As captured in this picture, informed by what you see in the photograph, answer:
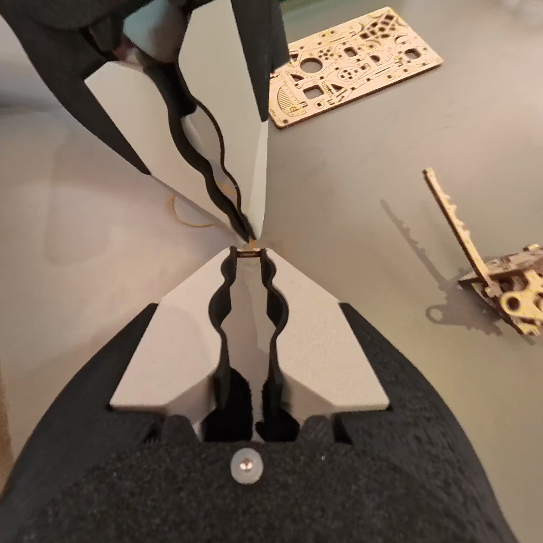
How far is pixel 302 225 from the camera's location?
211 mm

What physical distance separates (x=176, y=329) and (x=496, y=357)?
199mm

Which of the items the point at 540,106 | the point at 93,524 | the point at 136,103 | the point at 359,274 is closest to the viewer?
the point at 93,524

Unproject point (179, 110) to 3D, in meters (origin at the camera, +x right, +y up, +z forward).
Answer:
(-0.044, 0.075, 0.126)

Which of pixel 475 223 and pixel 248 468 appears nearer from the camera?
pixel 248 468

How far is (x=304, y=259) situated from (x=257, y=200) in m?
0.070

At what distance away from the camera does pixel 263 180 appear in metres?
0.141

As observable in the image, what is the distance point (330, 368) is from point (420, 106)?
271mm

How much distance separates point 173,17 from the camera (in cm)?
11.1

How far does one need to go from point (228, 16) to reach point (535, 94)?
0.295 metres

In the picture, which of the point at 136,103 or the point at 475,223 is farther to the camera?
the point at 475,223

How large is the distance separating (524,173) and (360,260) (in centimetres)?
15.0

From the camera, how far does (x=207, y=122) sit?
24.0 centimetres

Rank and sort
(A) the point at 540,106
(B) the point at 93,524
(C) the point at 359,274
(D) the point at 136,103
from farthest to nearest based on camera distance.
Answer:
1. (A) the point at 540,106
2. (C) the point at 359,274
3. (D) the point at 136,103
4. (B) the point at 93,524

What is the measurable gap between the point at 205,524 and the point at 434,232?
0.223 metres

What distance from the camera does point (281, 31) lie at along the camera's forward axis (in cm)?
11.3

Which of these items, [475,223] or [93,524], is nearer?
[93,524]

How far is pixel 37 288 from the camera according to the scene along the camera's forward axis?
0.189 meters

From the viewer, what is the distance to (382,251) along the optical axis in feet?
0.671

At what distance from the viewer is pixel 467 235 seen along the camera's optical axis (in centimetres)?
17.6

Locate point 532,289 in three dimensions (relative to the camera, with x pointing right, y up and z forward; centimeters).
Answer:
(13.5, -1.0, 15.3)

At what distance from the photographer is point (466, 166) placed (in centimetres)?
23.1

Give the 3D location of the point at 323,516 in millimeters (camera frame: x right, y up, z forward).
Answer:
(8, -39, 43)
